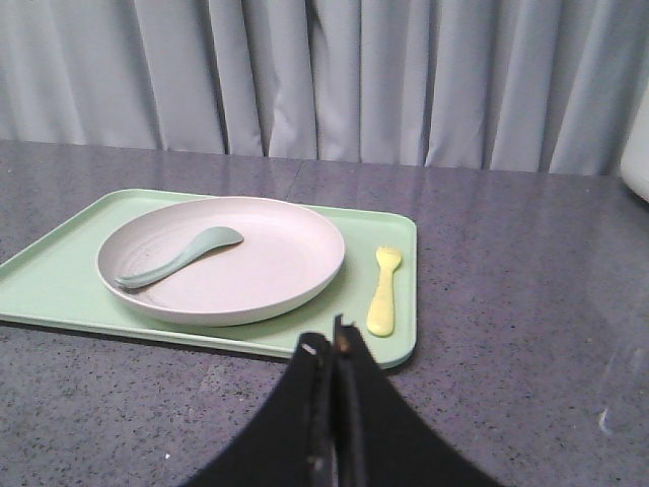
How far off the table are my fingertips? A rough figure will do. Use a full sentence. The fingertips are 7 inches off the table.
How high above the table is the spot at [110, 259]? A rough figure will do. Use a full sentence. The spot at [110, 259] is 1 inch above the table.
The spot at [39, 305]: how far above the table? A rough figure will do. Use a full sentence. Relative to the table, the height of the spot at [39, 305] is 0 inches.
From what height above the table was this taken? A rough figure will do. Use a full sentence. The lens's height over the table is 10 inches.
